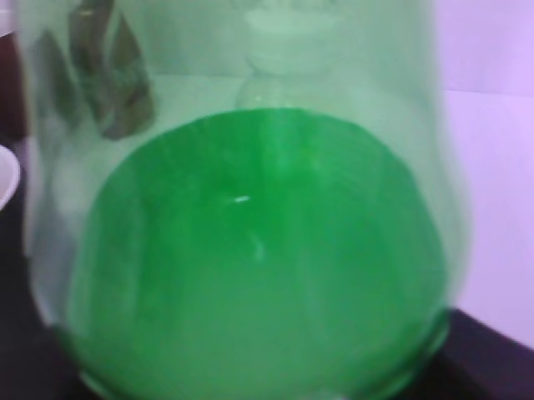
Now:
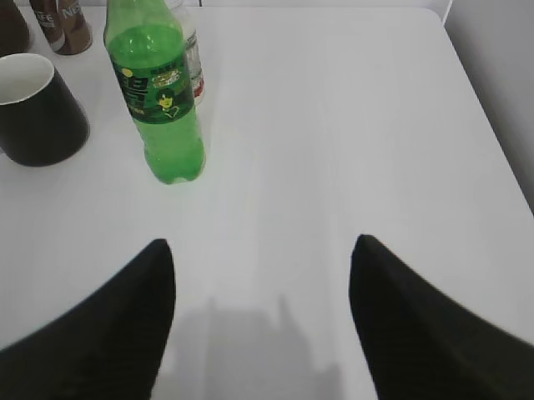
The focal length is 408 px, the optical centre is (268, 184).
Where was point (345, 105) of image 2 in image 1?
out of view
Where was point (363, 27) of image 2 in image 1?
out of view
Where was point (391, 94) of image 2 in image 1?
out of view
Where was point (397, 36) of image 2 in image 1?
out of view
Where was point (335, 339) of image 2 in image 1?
out of view
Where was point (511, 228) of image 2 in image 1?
out of view
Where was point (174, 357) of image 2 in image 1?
out of view
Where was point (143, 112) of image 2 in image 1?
out of view
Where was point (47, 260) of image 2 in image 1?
out of view
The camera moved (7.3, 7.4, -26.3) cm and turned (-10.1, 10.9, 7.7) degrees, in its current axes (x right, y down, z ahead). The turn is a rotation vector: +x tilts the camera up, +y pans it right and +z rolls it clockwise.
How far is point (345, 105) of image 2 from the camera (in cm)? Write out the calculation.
Match in image 1: out of view, so can't triangulate
Estimated depth: about 45.1 cm
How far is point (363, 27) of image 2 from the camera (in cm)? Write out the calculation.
Match in image 1: out of view, so can't triangulate
Estimated depth: about 55.1 cm
